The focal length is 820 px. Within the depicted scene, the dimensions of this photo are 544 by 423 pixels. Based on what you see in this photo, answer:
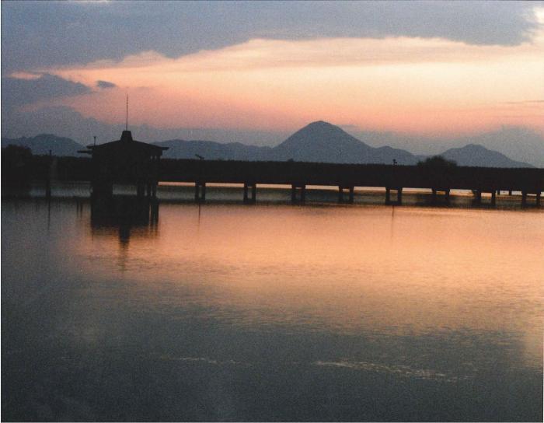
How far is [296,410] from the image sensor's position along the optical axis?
1114 centimetres

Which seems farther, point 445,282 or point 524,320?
point 445,282

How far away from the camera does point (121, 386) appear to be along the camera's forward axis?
11953 mm

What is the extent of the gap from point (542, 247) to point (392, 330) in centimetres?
2101

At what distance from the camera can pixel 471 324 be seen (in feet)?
55.5

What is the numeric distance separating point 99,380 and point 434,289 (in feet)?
38.1

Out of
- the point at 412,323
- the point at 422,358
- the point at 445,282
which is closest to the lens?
the point at 422,358

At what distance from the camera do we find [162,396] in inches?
458

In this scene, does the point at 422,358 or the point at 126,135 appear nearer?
the point at 422,358

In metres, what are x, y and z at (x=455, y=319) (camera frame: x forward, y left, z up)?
(17.42, -3.91, -2.30)

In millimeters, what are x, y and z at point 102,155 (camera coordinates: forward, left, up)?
(67312, 14003, 4582)

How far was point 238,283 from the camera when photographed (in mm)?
21531

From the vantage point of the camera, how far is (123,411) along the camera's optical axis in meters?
11.0

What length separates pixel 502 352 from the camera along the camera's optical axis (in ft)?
47.7

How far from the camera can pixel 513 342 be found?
50.3 ft

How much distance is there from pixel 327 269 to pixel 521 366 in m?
11.7

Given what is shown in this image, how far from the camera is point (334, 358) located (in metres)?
13.6

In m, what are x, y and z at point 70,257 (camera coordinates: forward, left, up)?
(26.05, 6.44, -1.48)

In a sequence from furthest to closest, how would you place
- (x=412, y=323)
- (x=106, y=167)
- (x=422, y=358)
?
(x=106, y=167), (x=412, y=323), (x=422, y=358)

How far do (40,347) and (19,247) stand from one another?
15.5 m

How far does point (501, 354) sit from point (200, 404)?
19.4 feet

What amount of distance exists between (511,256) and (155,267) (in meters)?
14.5

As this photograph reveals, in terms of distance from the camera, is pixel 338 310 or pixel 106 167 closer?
pixel 338 310
